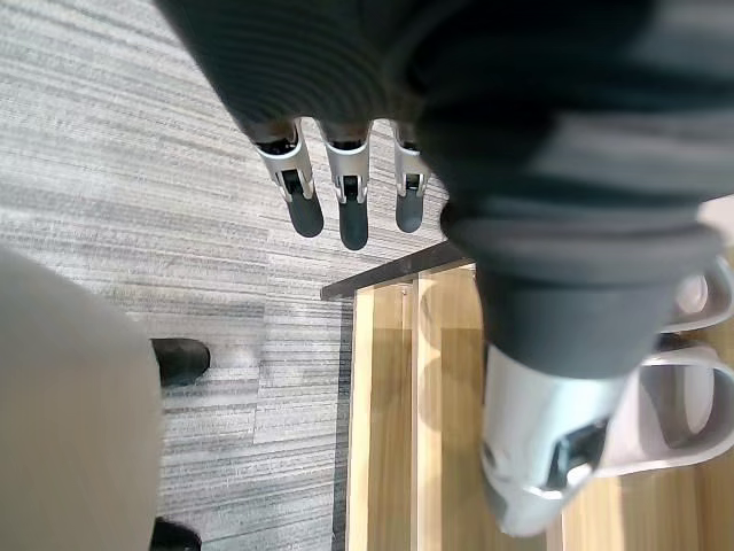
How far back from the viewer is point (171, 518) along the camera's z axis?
1.525ft

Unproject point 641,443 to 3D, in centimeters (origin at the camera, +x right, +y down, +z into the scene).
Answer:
(17.3, 10.2, 22.2)

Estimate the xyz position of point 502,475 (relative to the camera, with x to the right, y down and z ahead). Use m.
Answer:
(0.031, 0.046, 0.084)

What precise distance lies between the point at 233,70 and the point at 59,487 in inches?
6.10

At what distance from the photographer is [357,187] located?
153 mm

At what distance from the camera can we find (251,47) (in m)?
0.049

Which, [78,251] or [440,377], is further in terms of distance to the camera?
[78,251]

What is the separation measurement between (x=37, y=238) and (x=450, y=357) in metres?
0.522

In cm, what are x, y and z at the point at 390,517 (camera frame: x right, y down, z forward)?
(2.2, 33.6, 50.1)

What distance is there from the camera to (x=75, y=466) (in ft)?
0.427

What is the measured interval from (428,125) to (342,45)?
0.015 m

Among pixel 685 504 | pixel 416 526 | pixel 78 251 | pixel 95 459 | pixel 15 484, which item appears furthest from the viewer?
pixel 78 251

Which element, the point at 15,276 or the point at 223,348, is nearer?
the point at 15,276

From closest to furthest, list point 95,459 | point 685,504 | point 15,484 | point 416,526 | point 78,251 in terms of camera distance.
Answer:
point 15,484
point 95,459
point 685,504
point 416,526
point 78,251

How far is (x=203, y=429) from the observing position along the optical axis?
492 mm

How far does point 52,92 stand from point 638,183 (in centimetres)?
65.9

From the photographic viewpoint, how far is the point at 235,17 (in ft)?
0.147

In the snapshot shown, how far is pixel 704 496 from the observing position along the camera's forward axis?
288mm

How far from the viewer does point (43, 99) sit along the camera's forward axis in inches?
17.39

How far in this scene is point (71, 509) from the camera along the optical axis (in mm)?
124

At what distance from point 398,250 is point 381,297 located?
18.1 centimetres

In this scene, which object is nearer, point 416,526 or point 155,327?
point 416,526

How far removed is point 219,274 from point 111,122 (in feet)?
0.824
